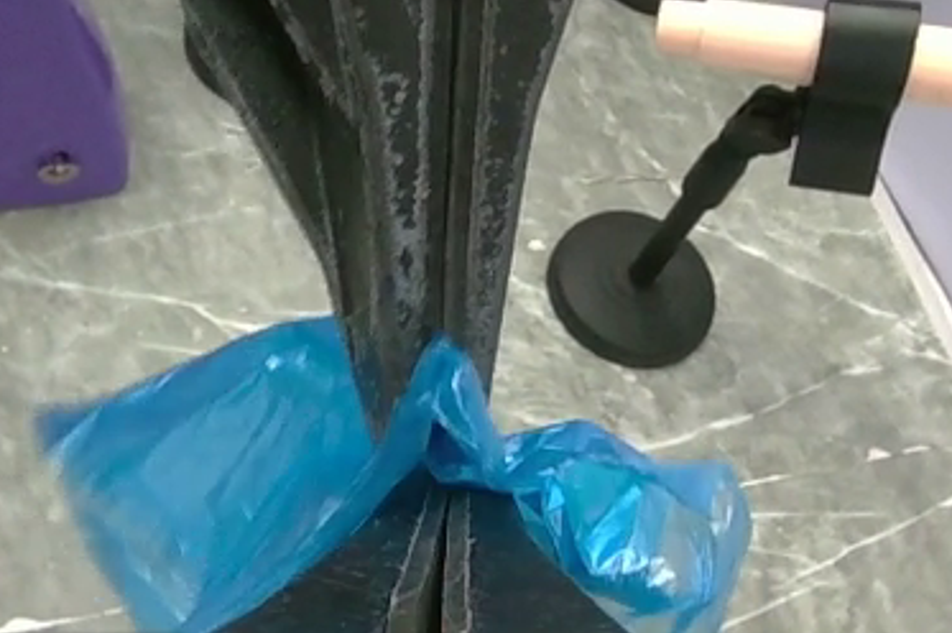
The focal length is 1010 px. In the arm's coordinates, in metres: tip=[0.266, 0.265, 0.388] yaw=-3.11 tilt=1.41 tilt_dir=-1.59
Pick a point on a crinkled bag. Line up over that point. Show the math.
Crinkled bag: at (213, 478)
Going straight down, the gripper lands at: (454, 471)
Gap right in the image ≈ -0.034 m
Gap up in the image ≈ -0.003 m
Image right, in the arm's axes = (cos(yaw), sin(yaw)) = (cos(-3.11), sin(-3.11)) = (-1.000, -0.032)
Image up, in the arm's axes = (-sin(yaw), cos(yaw)) = (0.032, -1.000)
Move = gap right * image right + gap up * image up = -0.034 * (-1.000, -0.032) + (-0.003) * (0.032, -1.000) = (0.034, 0.004) m
New position = tip + move = (0.266, 0.265) + (0.034, 0.004) = (0.300, 0.269) m
Distance to move = sqrt(0.034^2 + 0.004^2) = 0.034 m
Lined up before moving (within 0.02 m)? 0.034 >= 0.02, so no
